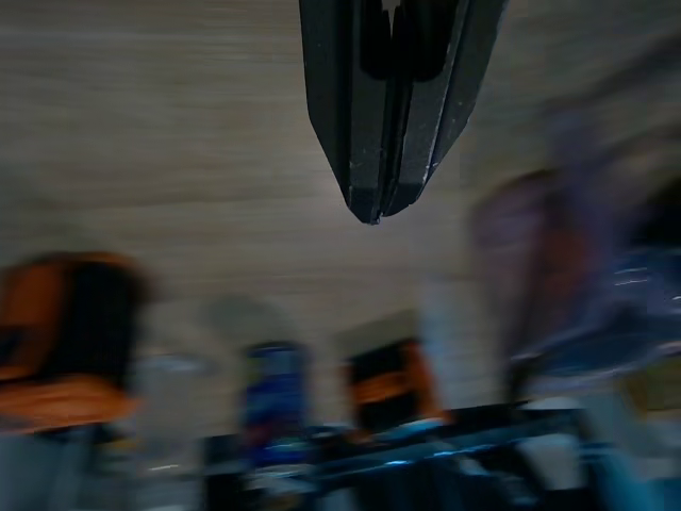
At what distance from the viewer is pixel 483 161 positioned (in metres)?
0.225

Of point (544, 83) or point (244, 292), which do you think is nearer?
point (544, 83)

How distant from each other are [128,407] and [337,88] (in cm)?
22.8

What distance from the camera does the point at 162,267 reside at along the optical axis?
10.50 inches

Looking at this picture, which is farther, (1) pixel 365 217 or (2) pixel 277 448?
(2) pixel 277 448

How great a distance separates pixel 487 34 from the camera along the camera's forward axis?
66 mm

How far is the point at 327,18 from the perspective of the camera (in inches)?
2.54

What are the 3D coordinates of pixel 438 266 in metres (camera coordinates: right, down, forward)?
(0.070, 0.004, 0.309)

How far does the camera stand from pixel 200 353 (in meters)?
0.376

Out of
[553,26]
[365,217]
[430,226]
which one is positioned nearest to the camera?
[365,217]

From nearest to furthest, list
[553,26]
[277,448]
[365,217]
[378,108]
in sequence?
1. [378,108]
2. [365,217]
3. [553,26]
4. [277,448]

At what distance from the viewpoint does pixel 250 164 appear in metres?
0.208

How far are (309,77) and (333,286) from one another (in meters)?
0.247

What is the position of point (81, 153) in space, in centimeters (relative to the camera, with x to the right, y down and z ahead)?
(-11.5, -4.7, 18.8)

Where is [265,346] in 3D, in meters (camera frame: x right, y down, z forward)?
(-0.069, 0.076, 0.381)

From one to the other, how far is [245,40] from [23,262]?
0.186 meters

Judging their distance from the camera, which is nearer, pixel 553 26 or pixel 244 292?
pixel 553 26

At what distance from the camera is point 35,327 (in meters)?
0.213

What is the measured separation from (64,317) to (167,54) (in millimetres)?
144

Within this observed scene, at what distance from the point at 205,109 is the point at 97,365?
0.457 ft

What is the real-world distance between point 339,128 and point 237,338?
1.019 feet

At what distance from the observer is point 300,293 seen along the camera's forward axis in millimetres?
315

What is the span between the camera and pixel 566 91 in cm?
19.4
